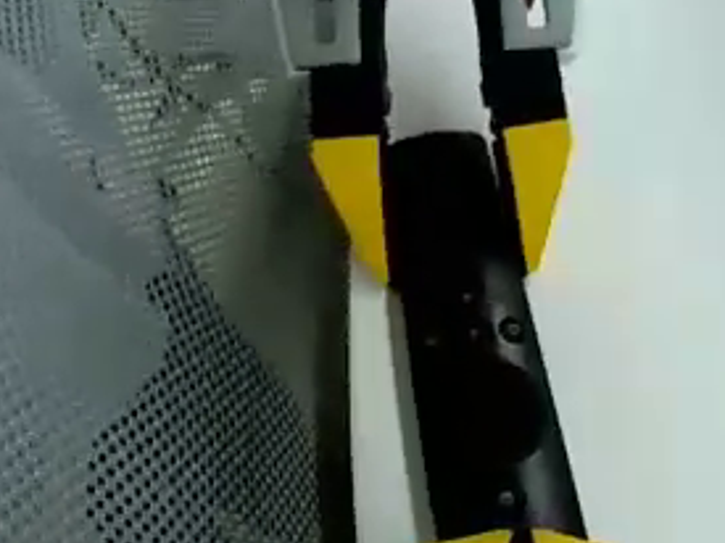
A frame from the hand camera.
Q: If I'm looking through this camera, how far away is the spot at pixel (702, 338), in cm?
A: ~15.2 cm.
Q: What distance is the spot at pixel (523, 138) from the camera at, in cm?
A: ~14.8 cm.
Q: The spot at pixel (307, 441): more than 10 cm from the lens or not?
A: Yes.
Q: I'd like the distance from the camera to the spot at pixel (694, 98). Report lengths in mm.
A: ~211 mm.
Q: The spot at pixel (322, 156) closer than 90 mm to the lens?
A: No.
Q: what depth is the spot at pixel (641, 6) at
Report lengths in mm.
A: ~258 mm.
